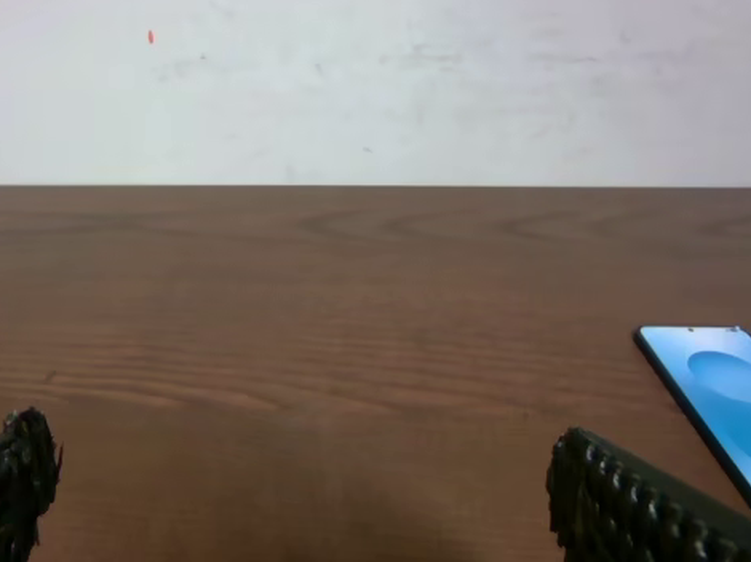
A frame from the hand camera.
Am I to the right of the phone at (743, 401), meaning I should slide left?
No.
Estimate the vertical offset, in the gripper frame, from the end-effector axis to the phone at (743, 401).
Down: 0.132 m.
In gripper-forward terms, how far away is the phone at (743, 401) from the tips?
Around 0.174 m.
